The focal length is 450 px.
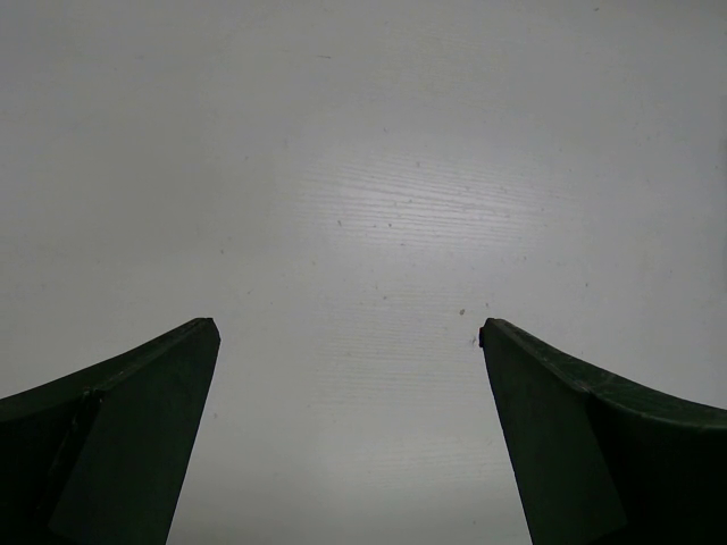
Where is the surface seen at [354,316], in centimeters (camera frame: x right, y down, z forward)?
(-1.0, 3.1, 36.9)

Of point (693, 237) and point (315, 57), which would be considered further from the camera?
point (693, 237)

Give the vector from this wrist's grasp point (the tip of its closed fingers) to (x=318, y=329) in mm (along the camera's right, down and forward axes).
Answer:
(-33, 25, 212)

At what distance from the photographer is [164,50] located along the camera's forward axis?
35.6 centimetres

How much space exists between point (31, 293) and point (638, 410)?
38.4cm

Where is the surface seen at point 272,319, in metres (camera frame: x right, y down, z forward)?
(-0.076, 0.032, 0.355)

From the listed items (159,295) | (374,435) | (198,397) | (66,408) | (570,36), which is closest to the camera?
(66,408)

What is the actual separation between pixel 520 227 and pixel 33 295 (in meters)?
0.40

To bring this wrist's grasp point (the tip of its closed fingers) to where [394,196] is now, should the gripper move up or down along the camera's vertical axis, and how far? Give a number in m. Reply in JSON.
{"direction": "up", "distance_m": 0.087}

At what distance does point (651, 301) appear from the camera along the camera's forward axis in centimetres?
42.7

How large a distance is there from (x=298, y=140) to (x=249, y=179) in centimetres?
5.3

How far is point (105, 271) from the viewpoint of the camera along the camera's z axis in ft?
1.09

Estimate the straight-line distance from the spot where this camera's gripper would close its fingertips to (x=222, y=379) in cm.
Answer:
23.0

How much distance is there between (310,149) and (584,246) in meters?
0.27

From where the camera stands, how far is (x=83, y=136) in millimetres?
339

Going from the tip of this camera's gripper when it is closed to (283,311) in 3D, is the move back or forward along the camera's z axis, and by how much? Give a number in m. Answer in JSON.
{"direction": "forward", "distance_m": 0.208}

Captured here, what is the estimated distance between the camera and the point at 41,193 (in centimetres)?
33.0

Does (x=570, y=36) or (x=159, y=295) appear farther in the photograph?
(x=570, y=36)

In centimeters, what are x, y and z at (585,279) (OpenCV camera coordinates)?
(20.5, 0.1, 41.5)

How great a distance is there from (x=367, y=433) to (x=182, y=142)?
0.28 m

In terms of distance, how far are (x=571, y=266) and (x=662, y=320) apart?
0.364 feet

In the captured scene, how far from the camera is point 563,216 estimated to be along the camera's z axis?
41.5 centimetres

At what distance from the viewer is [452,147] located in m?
0.40

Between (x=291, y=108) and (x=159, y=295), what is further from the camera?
(x=291, y=108)

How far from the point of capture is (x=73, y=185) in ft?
1.10

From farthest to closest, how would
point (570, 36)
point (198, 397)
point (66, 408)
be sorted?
point (570, 36) → point (198, 397) → point (66, 408)

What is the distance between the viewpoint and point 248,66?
1.208 feet
